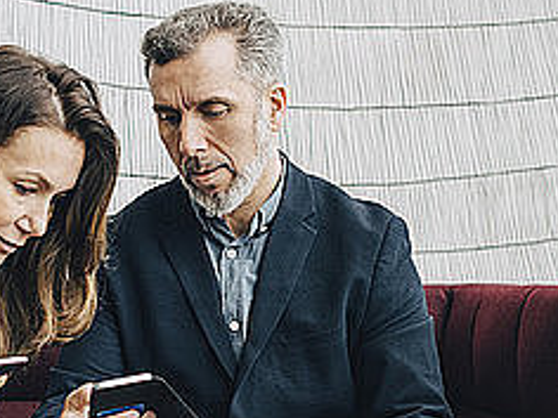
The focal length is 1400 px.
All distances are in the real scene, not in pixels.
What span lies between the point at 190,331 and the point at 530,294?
534 millimetres

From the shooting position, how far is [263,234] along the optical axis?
230cm

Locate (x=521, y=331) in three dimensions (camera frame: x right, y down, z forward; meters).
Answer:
(0.37, 0.19, 2.15)

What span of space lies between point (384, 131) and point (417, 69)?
0.51ft

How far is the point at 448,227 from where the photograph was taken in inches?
116

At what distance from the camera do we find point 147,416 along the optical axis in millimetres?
2013

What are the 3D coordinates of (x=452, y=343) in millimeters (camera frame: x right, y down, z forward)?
(288, 224, 2343)

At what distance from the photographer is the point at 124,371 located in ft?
7.31

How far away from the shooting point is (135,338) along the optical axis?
223 centimetres

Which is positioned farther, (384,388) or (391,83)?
(391,83)

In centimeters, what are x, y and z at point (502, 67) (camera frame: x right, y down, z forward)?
(48, -30, 302)

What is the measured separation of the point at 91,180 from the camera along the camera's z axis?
2.11 m

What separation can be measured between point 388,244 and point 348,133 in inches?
27.9

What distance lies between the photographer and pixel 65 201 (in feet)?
6.98

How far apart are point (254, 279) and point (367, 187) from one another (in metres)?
0.72

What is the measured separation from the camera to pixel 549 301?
2.10 meters

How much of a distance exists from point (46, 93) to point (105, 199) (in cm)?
21

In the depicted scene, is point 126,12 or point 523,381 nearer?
point 523,381

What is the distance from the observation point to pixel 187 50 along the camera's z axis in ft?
7.31

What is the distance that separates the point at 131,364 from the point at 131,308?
0.09 m

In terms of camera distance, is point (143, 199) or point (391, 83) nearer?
point (143, 199)
